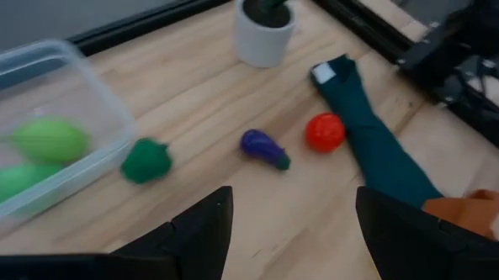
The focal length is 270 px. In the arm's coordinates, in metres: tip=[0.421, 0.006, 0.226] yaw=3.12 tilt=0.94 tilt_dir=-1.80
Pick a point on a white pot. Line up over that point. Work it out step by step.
White pot: pixel (261, 40)
Going straight down, the gripper lands at: (224, 279)
Gap right in the picture ≈ 0.017 m
Gap up in the picture ≈ 0.323 m
Picture right, in the arm's axes = (cos(yaw), sin(yaw)) = (cos(3.12), sin(3.12)) = (-1.000, 0.022)
Picture up, in the arm's axes = (-sin(yaw), cos(yaw)) = (-0.022, -1.000)
Move = gap right * picture right + gap up * picture up = 0.017 * (-1.000, 0.022) + 0.323 * (-0.022, -1.000) = (-0.024, -0.323) m
New position = tip + move = (0.421, 0.006) + (-0.024, -0.323) = (0.397, -0.317) m
Length of the move = sqrt((-0.024)^2 + (-0.323)^2) = 0.324 m
Lined up before the move (within 0.02 m)? 0.324 >= 0.02, so no
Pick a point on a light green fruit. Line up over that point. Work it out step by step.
Light green fruit: pixel (49, 139)
Going straight down, the gripper lands at: (224, 279)
Gap right in the picture ≈ -0.200 m
Gap up in the picture ≈ 0.121 m
Picture right, in the arm's axes = (cos(yaw), sin(yaw)) = (cos(3.12), sin(3.12)) = (-1.000, 0.022)
Picture up, in the arm's axes = (-sin(yaw), cos(yaw)) = (-0.022, -1.000)
Move = gap right * picture right + gap up * picture up = -0.200 * (-1.000, 0.022) + 0.121 * (-0.022, -1.000) = (0.197, -0.125) m
New position = tip + move = (0.421, 0.006) + (0.197, -0.125) = (0.618, -0.119) m
Length of the move = sqrt(0.197^2 + (-0.125)^2) = 0.233 m
Lined up before the move (within 0.02 m)? 0.233 >= 0.02, so no
